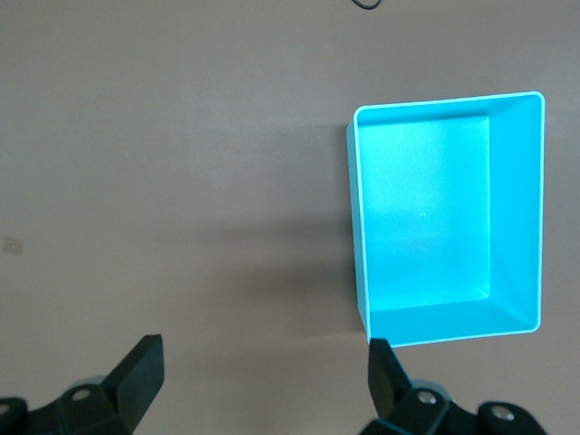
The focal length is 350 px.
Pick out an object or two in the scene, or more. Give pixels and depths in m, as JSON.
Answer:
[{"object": "blue box", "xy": [516, 208], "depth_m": 0.494}]

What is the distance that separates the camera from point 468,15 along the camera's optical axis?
1.669 feet

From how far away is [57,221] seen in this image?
1.738 feet

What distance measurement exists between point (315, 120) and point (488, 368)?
0.506 meters

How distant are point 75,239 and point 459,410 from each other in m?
0.576

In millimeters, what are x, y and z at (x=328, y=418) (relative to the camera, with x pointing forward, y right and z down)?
(595, 62, 341)

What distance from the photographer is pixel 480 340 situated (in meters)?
0.584

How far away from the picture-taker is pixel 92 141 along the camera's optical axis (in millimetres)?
515

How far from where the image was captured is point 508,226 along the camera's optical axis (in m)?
0.513

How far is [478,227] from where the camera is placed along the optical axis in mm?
557

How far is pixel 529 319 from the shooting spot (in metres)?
0.485

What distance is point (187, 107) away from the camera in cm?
51.3

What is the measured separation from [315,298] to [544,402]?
0.446 m

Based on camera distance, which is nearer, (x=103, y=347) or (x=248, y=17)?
(x=248, y=17)

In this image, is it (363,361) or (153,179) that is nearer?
(153,179)

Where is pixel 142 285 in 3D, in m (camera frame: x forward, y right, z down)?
(0.549, -0.235, 0.105)

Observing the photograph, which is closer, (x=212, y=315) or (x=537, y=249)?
(x=537, y=249)

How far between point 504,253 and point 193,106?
1.689ft
